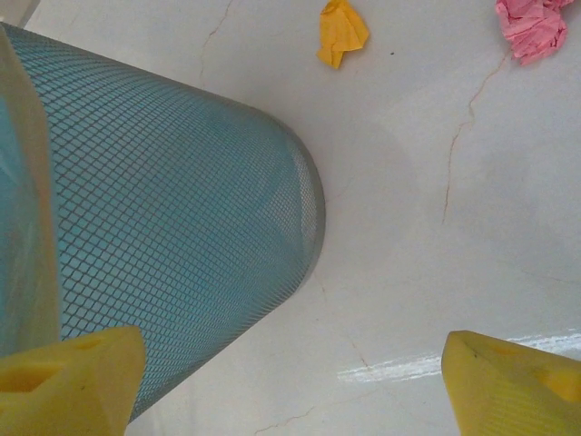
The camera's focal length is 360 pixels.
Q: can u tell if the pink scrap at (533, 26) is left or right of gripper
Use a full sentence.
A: Horizontally, the pink scrap at (533, 26) is offset from the gripper to the right.
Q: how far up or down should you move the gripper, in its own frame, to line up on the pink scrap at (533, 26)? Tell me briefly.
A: It's 7.9 cm up in the gripper's frame.
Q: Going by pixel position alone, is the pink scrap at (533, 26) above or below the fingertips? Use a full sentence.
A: The pink scrap at (533, 26) appears above the fingertips in the camera image.
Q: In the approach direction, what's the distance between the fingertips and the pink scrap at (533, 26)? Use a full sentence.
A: For the fingertips to be even with the pink scrap at (533, 26), the arm must advance 17.4 cm.
